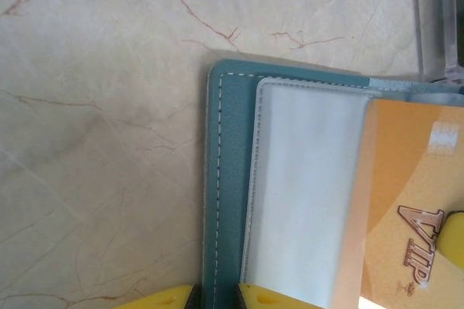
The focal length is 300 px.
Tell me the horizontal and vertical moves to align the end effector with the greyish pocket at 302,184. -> 1.1 in to the right, 1.2 in up.
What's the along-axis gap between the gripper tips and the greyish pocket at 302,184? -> About 0.7 in.
